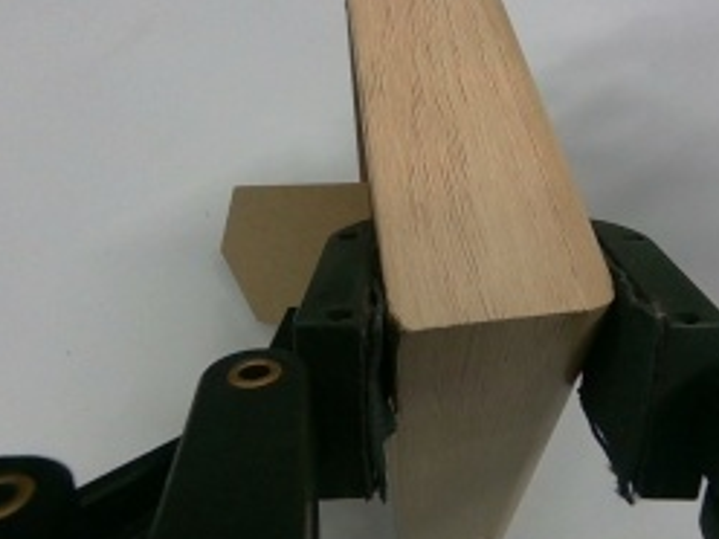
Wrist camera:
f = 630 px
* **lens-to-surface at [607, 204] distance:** 245 millimetres
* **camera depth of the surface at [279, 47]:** 300 millimetres
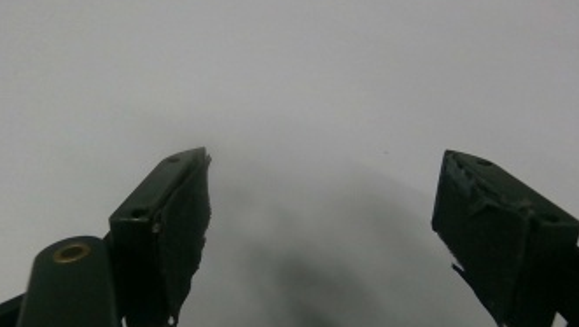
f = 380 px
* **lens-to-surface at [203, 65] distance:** 174 millimetres
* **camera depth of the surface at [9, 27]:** 179 millimetres
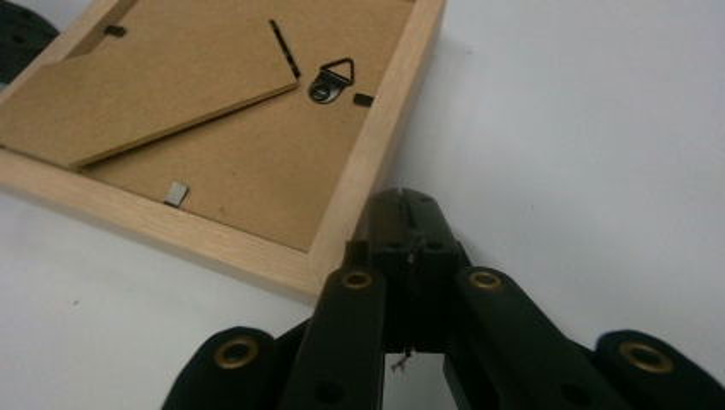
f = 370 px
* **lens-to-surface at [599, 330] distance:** 109 millimetres
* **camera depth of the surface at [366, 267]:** 73 millimetres
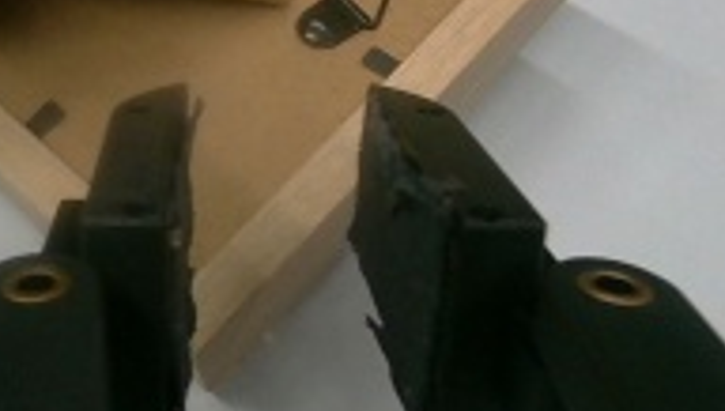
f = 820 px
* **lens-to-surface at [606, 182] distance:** 185 millimetres
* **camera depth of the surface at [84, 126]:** 142 millimetres
